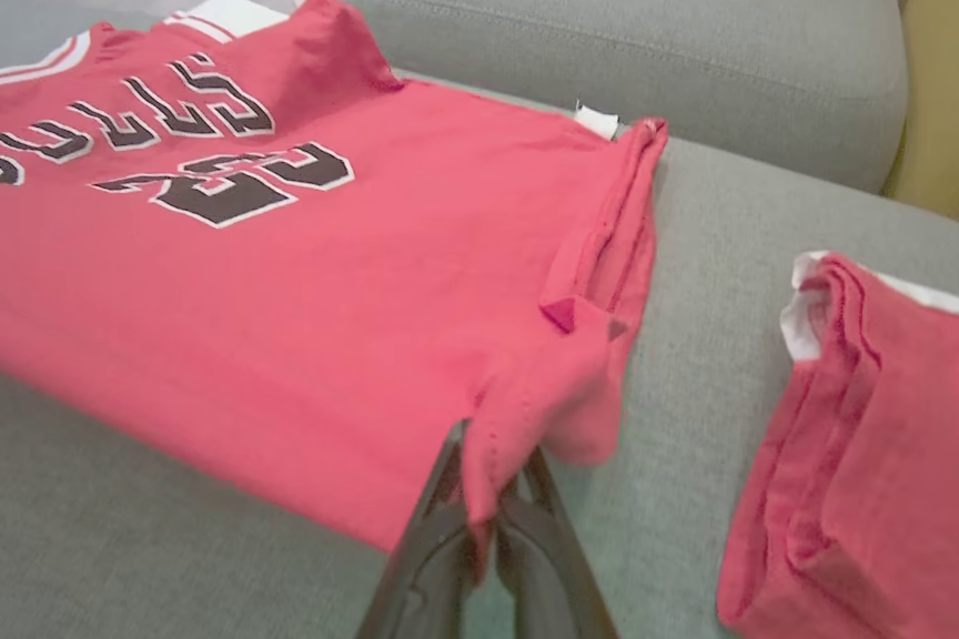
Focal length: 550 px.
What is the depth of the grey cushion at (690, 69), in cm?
49.7
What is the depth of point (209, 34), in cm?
31.3
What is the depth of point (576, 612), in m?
0.06
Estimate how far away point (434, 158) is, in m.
0.28
